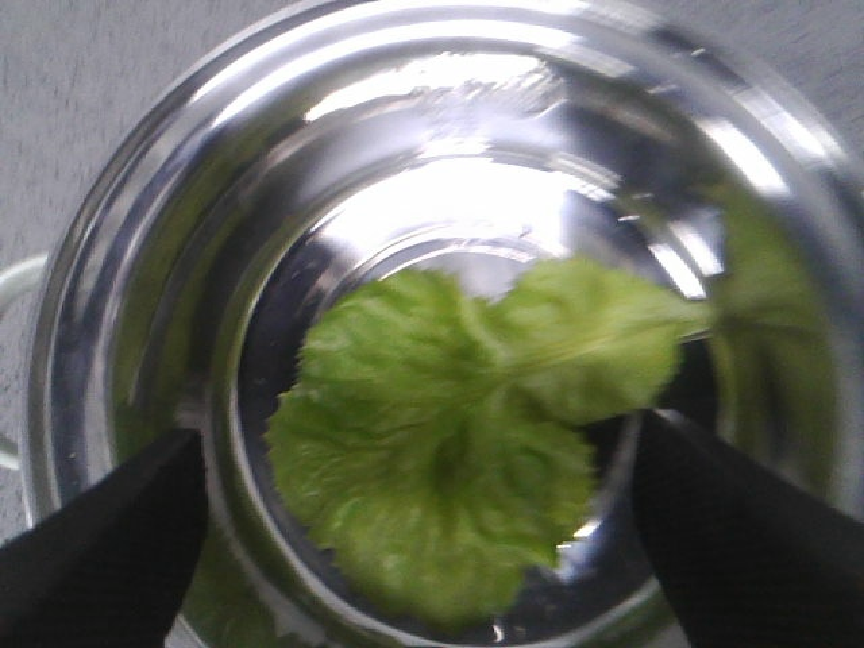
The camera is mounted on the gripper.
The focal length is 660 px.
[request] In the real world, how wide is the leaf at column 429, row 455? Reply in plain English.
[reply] Measured across, the leaf at column 429, row 455 comes to 11.4 centimetres.
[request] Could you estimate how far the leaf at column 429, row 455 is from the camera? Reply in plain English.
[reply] Looking through the camera, the leaf at column 429, row 455 is about 24.3 centimetres away.
